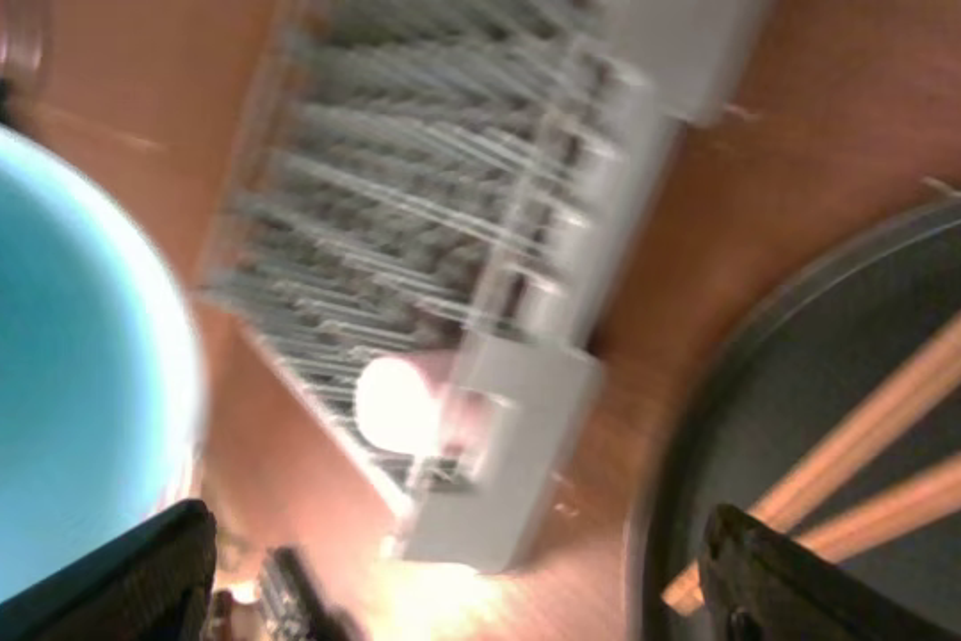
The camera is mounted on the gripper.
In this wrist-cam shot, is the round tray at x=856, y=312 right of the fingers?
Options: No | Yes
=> Yes
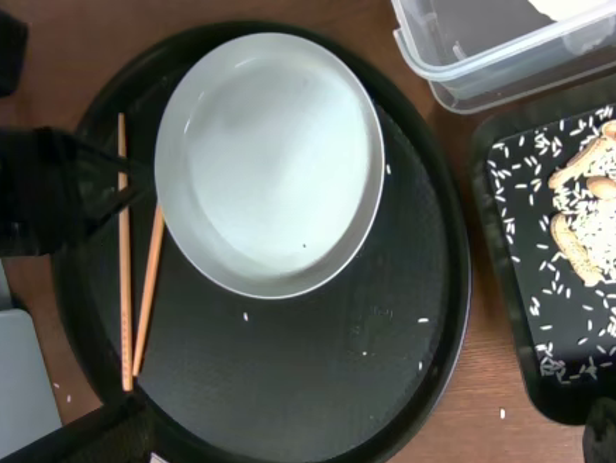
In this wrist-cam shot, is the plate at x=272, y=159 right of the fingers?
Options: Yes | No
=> No
